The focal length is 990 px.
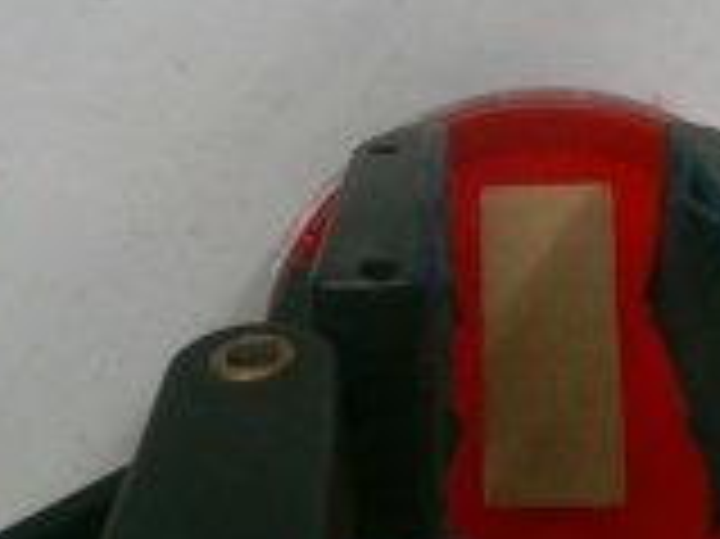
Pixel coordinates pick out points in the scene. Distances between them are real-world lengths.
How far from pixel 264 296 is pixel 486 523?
5.0 centimetres

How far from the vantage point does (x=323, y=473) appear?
0.065 meters

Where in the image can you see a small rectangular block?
(554,341)

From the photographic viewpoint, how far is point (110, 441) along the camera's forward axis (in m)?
0.153

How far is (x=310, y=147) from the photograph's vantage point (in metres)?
0.156

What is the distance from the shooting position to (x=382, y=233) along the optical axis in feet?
0.285

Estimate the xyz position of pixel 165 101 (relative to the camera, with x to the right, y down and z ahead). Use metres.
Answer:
(-0.030, -0.027, 0.163)

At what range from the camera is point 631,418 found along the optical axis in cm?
12.2

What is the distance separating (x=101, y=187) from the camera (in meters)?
0.162

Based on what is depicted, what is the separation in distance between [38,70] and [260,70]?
0.037m

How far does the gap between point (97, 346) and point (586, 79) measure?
85mm

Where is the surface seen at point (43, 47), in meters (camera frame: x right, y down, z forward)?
(-0.051, -0.036, 0.169)

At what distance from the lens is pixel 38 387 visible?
0.516 feet

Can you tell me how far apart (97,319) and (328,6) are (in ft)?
0.200

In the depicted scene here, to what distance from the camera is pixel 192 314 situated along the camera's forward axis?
155 millimetres
